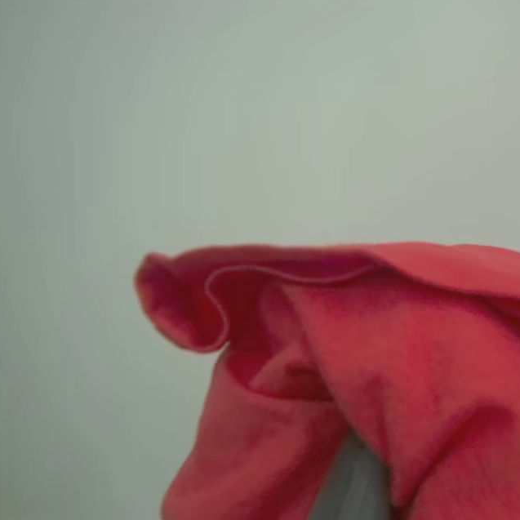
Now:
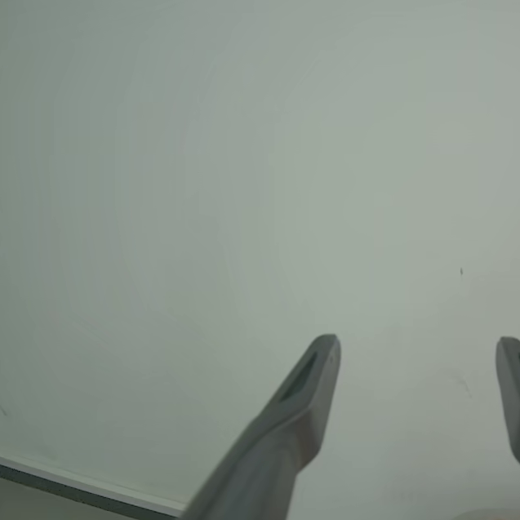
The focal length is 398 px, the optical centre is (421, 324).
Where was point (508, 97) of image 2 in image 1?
[321, 111]
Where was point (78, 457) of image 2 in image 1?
out of view
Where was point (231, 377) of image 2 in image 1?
[37, 370]
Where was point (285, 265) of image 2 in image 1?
[104, 247]
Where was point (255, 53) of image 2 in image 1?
[77, 40]
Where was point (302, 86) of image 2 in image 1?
[127, 77]
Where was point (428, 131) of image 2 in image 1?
[253, 130]
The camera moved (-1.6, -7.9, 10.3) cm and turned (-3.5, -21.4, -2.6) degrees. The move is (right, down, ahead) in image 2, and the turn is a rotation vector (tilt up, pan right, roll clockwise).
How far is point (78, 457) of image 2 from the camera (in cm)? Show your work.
Same point in image 1: out of view, so can't triangulate
Depth by eye ≈ 77.4 cm
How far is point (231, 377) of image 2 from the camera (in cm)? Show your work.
Same point in image 1: (37, 370)
Lens distortion: too large to triangulate
Depth by eye ≈ 64.4 cm
